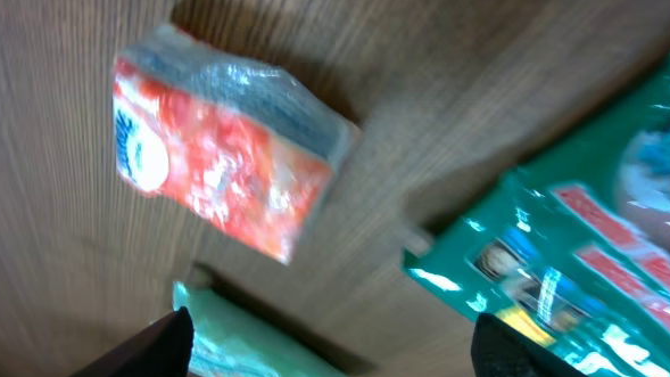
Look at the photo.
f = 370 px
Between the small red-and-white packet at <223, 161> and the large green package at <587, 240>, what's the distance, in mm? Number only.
113
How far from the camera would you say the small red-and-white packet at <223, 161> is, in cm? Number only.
11
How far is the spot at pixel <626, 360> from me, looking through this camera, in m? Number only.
0.13
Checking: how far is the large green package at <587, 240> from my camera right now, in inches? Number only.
4
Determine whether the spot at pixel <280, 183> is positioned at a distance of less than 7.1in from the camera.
yes
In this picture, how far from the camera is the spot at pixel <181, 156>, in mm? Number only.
114
